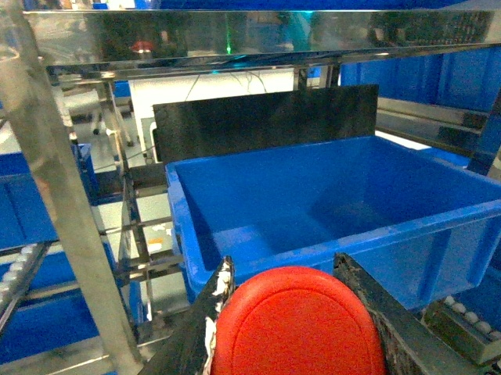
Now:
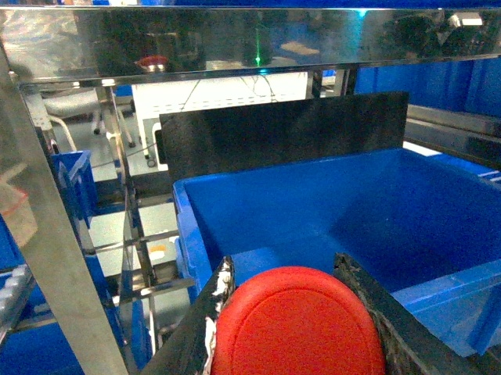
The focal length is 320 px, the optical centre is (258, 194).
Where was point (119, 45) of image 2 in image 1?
[116, 37]
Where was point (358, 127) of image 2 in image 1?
[333, 116]
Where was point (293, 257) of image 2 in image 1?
[275, 233]
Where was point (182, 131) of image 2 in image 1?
[172, 119]
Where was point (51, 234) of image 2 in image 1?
[65, 184]
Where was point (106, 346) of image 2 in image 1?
[108, 287]
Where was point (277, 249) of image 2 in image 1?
[261, 227]
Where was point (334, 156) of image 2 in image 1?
[311, 142]
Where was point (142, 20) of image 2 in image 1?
[136, 20]
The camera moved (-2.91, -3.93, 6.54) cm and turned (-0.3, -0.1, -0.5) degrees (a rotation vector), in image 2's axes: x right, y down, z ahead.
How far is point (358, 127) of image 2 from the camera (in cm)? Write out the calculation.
Same point in image 1: (333, 116)
Lens distortion: small
With the camera's turn undone = (333, 116) rotated by (0.3, 0.1, 0.5) degrees = (334, 115)
Disparity in x = 334 - 358 = -24 px
Pixels from centre = 334 - 258 = 76 px
Depth = (focal length · move right - pixels from centre · move ahead) / disparity = (320 · (-2.91) - 76 · 6.54) / (-24) = (-931.2 - 497.04) / (-24) = -1428.24 / (-24) = 59.5 cm
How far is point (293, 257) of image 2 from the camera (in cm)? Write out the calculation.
Same point in image 1: (275, 233)
Lens distortion: small
With the camera's turn undone = (275, 233) rotated by (0.3, 0.1, 0.5) degrees = (275, 231)
Disparity in y = 231 - 257 = -26 px
Pixels from centre = 231 - 194 = 37 px
Depth = (focal length · move down - pixels from centre · move ahead) / disparity = (320 · (-3.93) - 37 · 6.54) / (-26) = (-1257.6 - 241.98) / (-26) = -1499.58 / (-26) = 57.7 cm
